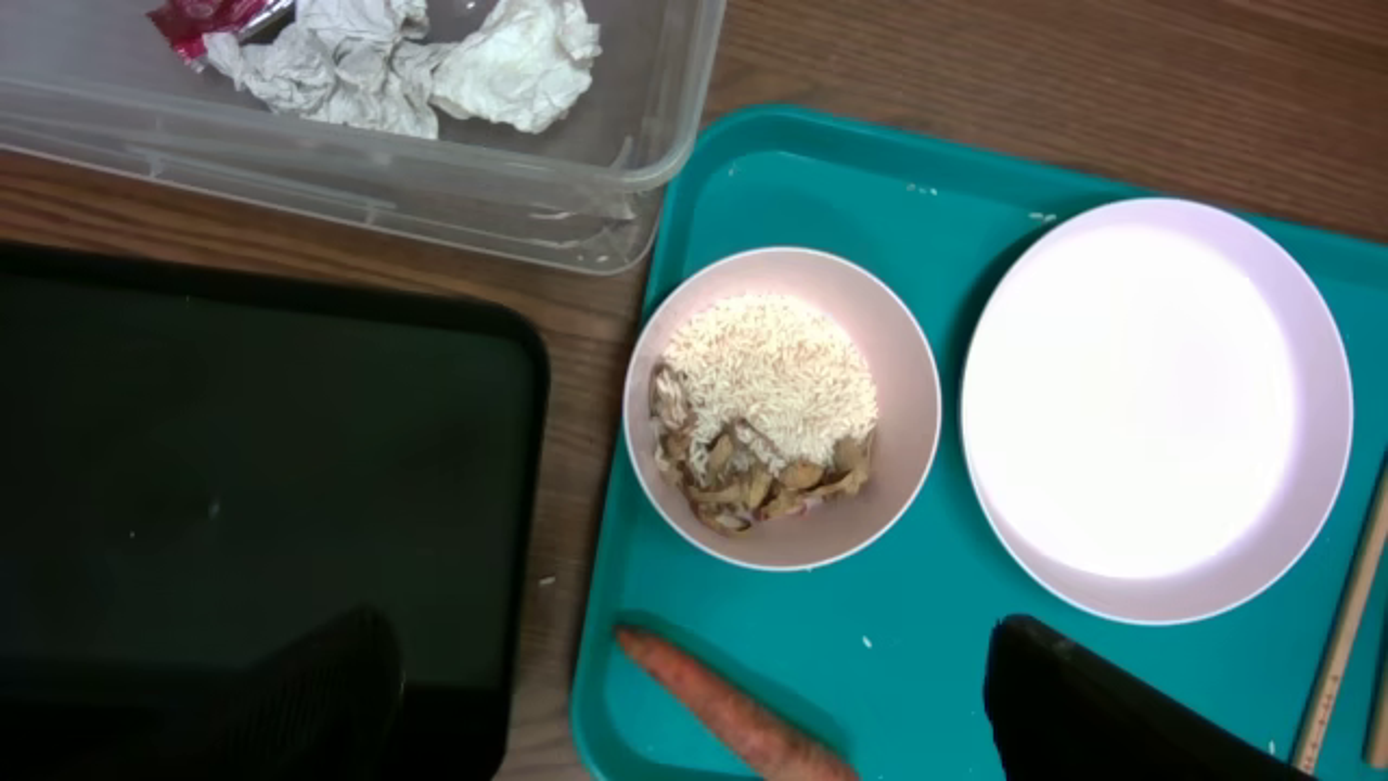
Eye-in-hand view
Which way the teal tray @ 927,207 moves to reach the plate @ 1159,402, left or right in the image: right.
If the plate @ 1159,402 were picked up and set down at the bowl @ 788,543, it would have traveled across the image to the left.
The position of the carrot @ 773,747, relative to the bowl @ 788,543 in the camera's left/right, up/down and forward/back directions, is 5 millimeters left, 85 millimeters down and 10 millimeters forward.
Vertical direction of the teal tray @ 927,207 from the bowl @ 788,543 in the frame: up
